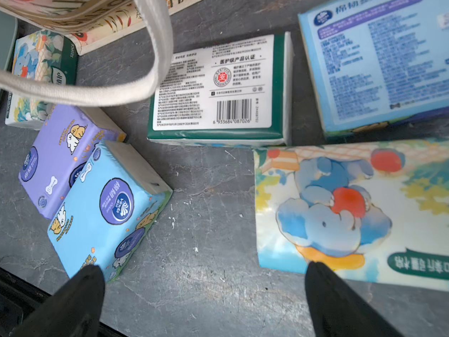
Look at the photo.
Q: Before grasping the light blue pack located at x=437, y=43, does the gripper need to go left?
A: No
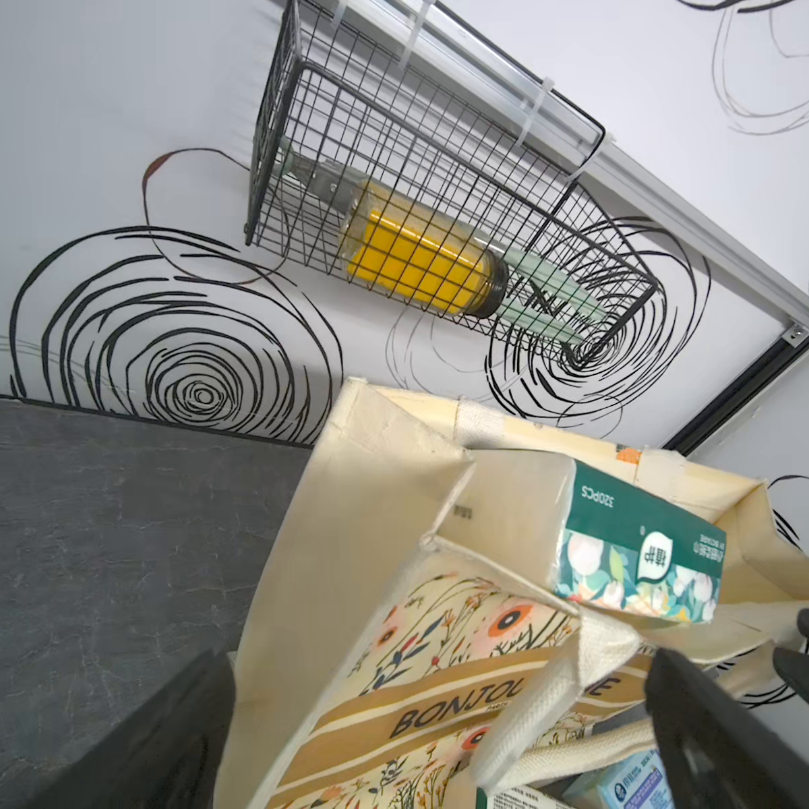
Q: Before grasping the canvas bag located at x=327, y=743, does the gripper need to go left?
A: Yes
